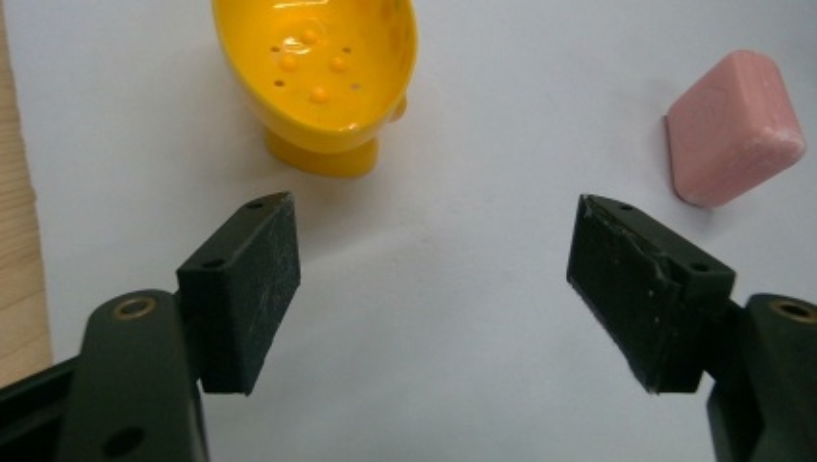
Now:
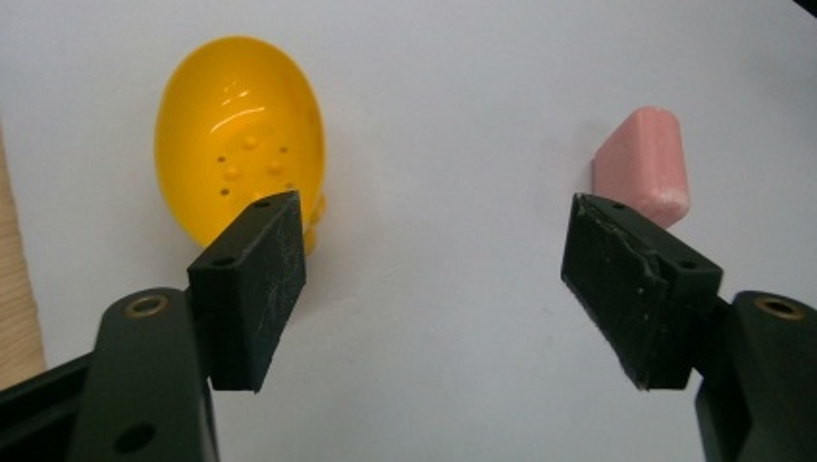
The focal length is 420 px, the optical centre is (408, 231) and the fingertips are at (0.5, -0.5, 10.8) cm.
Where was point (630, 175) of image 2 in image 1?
[732, 116]
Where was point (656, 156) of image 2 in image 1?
[762, 96]
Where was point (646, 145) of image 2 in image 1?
[748, 85]
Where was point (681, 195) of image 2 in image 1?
[796, 135]
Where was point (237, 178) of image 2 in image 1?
[295, 70]
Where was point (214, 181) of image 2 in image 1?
[269, 70]
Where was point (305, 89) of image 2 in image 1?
out of view
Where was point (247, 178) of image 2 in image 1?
[306, 72]
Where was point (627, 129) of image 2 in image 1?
[718, 74]
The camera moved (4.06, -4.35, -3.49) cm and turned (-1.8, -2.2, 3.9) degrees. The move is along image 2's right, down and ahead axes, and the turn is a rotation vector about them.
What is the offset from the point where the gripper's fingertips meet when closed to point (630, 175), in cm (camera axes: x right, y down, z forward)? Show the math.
Match in image 1: (732, 116)
Lens distortion: small
With the camera's turn undone = (732, 116) rotated by (1.8, 2.2, -3.9) degrees = (753, 75)
Parallax in x = 753 - 630 = 123 px
Pixels from centre = 753 - 408 = 345 px
Depth = (focal length * move right - pixels from centre * move ahead) / parallax = (420 * 4.06 - 345 * (-3.49)) / 123 = (1705.2 - (-1204.05)) / 123 = 2909.25 / 123 = 23.7 cm
Right of the camera = (x - centre x) * depth / focal length = (630 - 408) * 23.7 / 420 = 12.5 cm
Down from the camera = (y - centre y) * depth / focal length = (175 - 231) * 23.7 / 420 = -3.2 cm
From the fingertips = (right, down, depth) - fingertips = (12.5, -3.2, 23.7) - (0.5, -0.5, 10.8) = (12.0, -2.7, 12.9) cm
Would closing now pinch that exact spot? no
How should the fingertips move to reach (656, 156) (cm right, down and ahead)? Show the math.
Match in image 1: (762, 96)
Lens distortion: small
With the camera's turn undone = (762, 96) rotated by (1.8, 2.2, -3.9) degrees = (784, 51)
Parallax in x = 784 - 656 = 128 px
Pixels from centre = 784 - 408 = 376 px
Depth = (focal length * move right - pixels from centre * move ahead) / parallax = (420 * 4.06 - 376 * (-3.49)) / 128 = (1705.2 - (-1312.24)) / 128 = 3017.44 / 128 = 23.6 cm
Right of the camera = (x - centre x) * depth / focal length = (656 - 408) * 23.6 / 420 = 13.9 cm
Down from the camera = (y - centre y) * depth / focal length = (156 - 231) * 23.6 / 420 = -4.2 cm
From the fingertips = (right, down, depth) - fingertips = (13.9, -4.2, 23.6) - (0.5, -0.5, 10.8) = (13.4, -3.7, 12.8) cm
Would closing now pinch that exact spot? no
